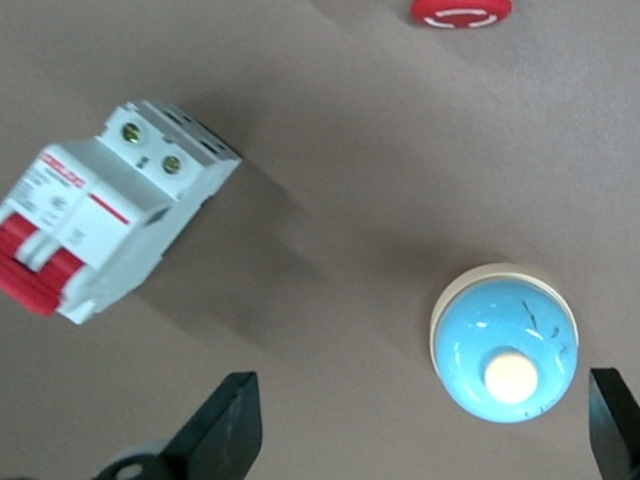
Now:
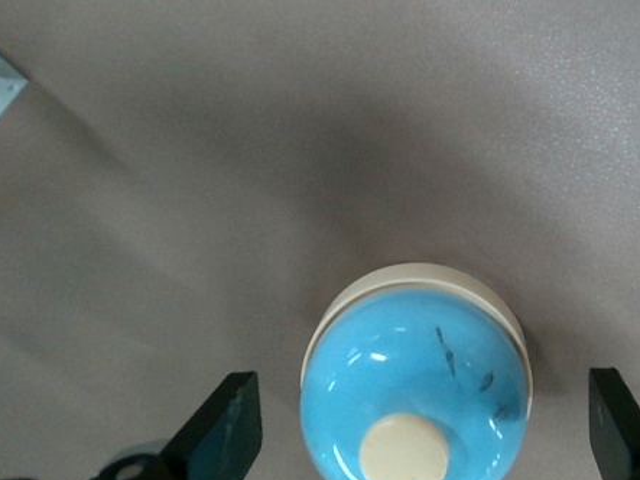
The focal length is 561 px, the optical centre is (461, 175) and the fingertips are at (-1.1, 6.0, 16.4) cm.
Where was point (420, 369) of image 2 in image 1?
[515, 326]
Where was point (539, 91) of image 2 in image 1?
[572, 149]
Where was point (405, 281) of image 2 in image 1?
[495, 274]
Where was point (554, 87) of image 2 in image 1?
[581, 146]
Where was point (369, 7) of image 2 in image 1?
[463, 101]
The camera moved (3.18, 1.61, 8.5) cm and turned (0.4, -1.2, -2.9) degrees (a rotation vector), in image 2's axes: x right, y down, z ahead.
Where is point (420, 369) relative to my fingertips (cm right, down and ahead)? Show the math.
In image 1: (515, 326)
Lens distortion: small
Without the rotation = (515, 326) rotated by (-0.4, 1.2, 2.9) degrees = (519, 333)
Disparity in x = 519 - 420 = 99 px
Pixels from centre = 519 - 461 = 58 px
Depth = (focal length * move right - pixels from centre * move ahead) / disparity = (561 * 3.18 - 58 * 8.5) / 99 = (1783.98 - 493) / 99 = 1290.98 / 99 = 13.0 cm
Right of the camera = (x - centre x) * depth / focal length = (420 - 461) * 13.0 / 561 = -1.0 cm
Down from the camera = (y - centre y) * depth / focal length = (369 - 175) * 13.0 / 561 = 4.5 cm
From the fingertips = (right, down, depth) - fingertips = (-1.0, 4.5, 13.0) - (-1.1, 6.0, 16.4) = (0.1, -1.5, -3.4) cm
Between the fingers? no
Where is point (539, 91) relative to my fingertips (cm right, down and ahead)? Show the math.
In image 1: (572, 149)
Lens distortion: small
Without the rotation = (572, 149) rotated by (-0.4, 1.2, 2.9) degrees = (585, 159)
Disparity in y = 159 - 91 = 68 px
Pixels from centre = 159 - 175 = -16 px
Depth = (focal length * move down - pixels from centre * move ahead) / disparity = (561 * 1.61 - (-16) * 8.5) / 68 = (903.21 - (-136)) / 68 = 1039.21 / 68 = 15.3 cm
Right of the camera = (x - centre x) * depth / focal length = (539 - 461) * 15.3 / 561 = 2.1 cm
Down from the camera = (y - centre y) * depth / focal length = (91 - 175) * 15.3 / 561 = -2.3 cm
From the fingertips = (right, down, depth) - fingertips = (2.1, -2.3, 15.3) - (-1.1, 6.0, 16.4) = (3.2, -8.3, -1.1) cm
Between the fingers? no
